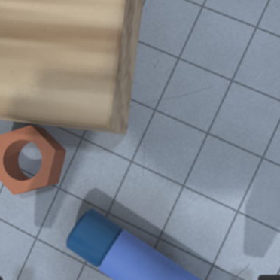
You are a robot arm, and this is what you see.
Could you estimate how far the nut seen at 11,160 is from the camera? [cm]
11.5 centimetres
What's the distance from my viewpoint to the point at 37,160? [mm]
119 millimetres
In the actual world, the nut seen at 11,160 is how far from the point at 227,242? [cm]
7.4 centimetres
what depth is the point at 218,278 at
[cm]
10.9 centimetres
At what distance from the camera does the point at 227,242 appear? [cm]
11.0 centimetres
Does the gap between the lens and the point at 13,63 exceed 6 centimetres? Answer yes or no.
yes
